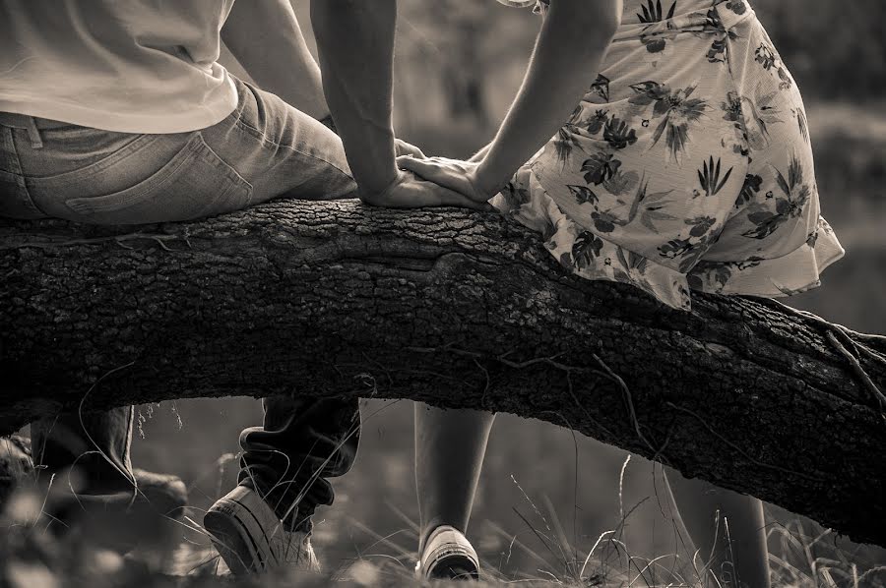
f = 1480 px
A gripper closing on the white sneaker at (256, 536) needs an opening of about 0.09 m.
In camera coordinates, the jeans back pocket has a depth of 1.55 m.
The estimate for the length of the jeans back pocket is 0.18 m.
